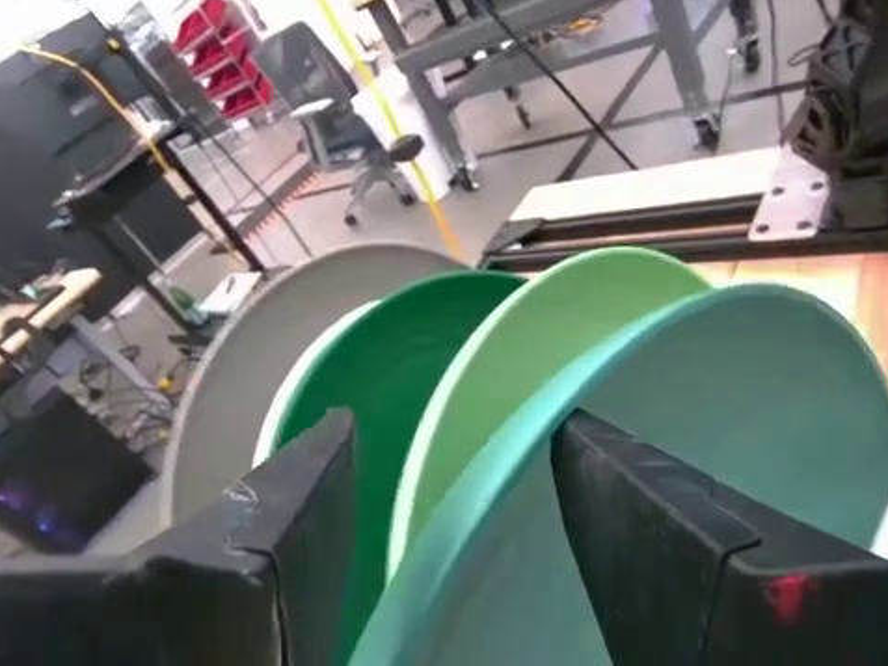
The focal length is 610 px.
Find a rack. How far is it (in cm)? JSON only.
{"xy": [216, 41], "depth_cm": 404.0}
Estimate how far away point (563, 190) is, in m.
0.817
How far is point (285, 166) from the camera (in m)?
4.416
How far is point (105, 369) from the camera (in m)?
2.577
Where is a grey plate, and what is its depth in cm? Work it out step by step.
Location: (352, 276)
Edges: (164, 466), (400, 244)
Span in pixels = √((400 − 164)² + (466 − 244)²) = 324 px
Physical span ≈ 16.6 cm
Distance = focal length × physical span ÷ span in pixels = 610 × 16.6 ÷ 324 = 31.3 cm
